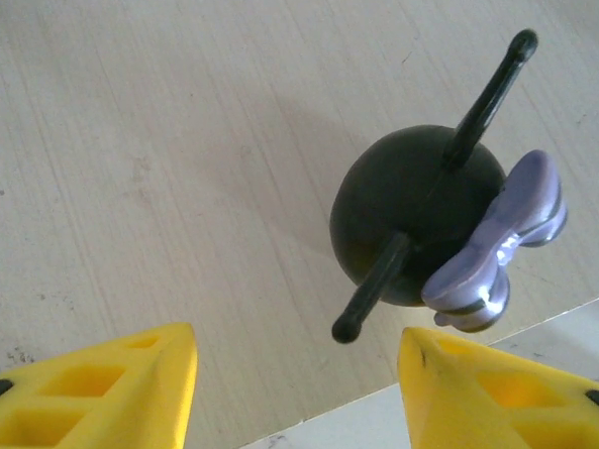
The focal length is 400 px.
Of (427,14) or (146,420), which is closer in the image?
(146,420)

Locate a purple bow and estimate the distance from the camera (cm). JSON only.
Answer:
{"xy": [468, 273], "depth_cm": 5.9}

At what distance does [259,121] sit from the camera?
118mm

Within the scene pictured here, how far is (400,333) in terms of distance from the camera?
10.8 cm

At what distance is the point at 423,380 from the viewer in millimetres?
78

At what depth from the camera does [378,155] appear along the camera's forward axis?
68 millimetres

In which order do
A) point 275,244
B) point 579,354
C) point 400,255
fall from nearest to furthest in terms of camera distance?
point 400,255, point 275,244, point 579,354

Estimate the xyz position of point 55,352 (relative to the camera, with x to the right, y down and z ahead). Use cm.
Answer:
(-7.1, 3.7, 11.4)

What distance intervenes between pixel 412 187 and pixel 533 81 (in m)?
0.08

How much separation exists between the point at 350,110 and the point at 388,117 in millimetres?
11

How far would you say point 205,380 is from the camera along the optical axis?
11.0 cm

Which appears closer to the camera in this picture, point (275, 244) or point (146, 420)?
point (146, 420)

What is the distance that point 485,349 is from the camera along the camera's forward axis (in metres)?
0.08

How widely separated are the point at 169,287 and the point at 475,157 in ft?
0.29

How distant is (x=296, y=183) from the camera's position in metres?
0.12

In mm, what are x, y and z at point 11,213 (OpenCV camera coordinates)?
(-89, -3, 120)

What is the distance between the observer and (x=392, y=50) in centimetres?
11.7
